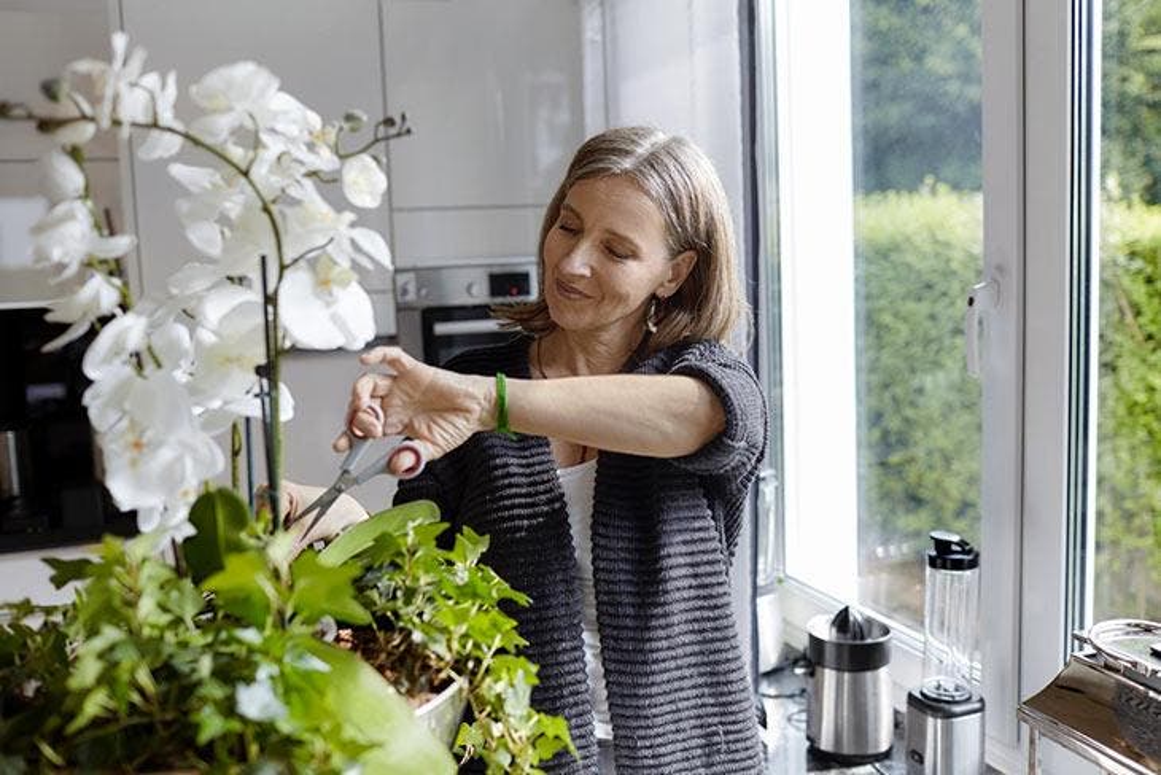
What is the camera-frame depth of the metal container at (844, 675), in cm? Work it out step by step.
Edges: (850, 606), (849, 763)
Actual size parallel to the image plane ≈ 21.2 cm
Apparent size = √((850 − 849)² + (763 − 606)²) = 157 px
Focal length ≈ 1120 px
Distance = focal length × actual size / apparent size = 1120 × 21.2 / 157 = 151.2 cm
